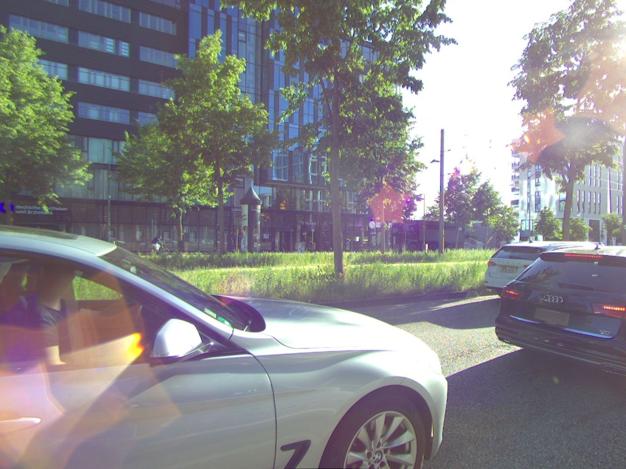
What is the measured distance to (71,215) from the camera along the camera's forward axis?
3808cm

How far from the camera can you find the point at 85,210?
127ft

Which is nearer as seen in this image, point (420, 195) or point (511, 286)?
point (511, 286)

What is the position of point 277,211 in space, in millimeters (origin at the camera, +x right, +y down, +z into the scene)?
(-5037, -3186, 56253)

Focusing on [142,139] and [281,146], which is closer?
[281,146]

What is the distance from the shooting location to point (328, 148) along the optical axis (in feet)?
30.3

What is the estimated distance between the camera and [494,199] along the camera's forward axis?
27.7m

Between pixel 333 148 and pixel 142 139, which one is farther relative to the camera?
pixel 142 139

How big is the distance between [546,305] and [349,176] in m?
17.3

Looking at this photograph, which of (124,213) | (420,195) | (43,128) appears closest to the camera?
(43,128)

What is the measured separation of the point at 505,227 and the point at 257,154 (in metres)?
38.7

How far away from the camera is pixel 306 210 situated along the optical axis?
49.7 m

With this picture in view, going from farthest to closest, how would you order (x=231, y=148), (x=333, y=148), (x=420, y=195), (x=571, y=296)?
(x=420, y=195), (x=231, y=148), (x=333, y=148), (x=571, y=296)

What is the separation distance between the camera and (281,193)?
176 feet

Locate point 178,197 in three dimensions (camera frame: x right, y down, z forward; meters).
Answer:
(-9.17, -2.41, 26.90)

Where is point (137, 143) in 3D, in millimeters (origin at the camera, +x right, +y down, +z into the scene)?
(-12235, -6135, 27563)

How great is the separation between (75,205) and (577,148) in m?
40.7

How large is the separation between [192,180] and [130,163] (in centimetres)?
459

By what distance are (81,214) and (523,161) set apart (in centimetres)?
3871

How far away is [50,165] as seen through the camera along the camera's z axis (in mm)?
24627

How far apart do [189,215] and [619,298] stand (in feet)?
141

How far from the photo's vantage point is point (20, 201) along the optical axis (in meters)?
36.9

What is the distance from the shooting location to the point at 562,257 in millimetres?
4373
